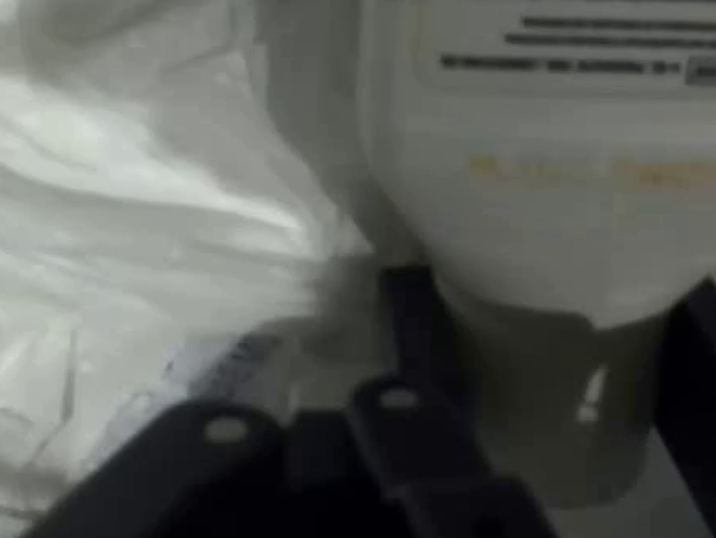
- Depth estimate for pixel (541, 393), please.
a) 0.156 m b) 0.106 m
- a
- how far away is pixel (652, 297) from the camera in this shot
a) 0.300 m b) 0.147 m
- b
- Using depth, how far is pixel (541, 393) from pixel (174, 506)?
a) 0.063 m b) 0.099 m
- a
